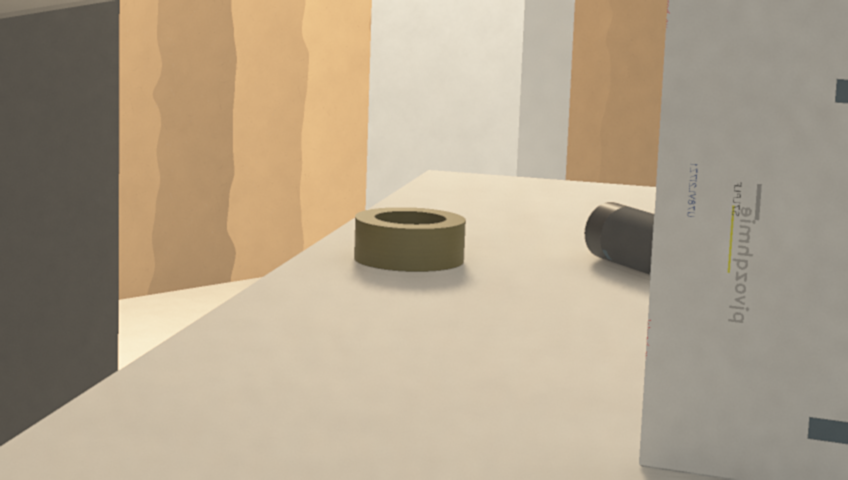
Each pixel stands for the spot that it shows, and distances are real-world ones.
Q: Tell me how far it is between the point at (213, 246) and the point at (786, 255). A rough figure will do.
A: 3.4 metres.
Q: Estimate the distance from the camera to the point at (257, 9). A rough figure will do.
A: 3.8 metres.
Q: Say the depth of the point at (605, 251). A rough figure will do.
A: 0.8 metres.
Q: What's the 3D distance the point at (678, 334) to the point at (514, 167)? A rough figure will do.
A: 2.0 metres.
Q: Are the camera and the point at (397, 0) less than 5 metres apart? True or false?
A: True.
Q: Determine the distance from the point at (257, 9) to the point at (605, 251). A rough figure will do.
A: 3.1 metres.
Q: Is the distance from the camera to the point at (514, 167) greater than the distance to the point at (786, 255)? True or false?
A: True.
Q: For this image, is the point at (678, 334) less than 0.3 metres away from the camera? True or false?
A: False.
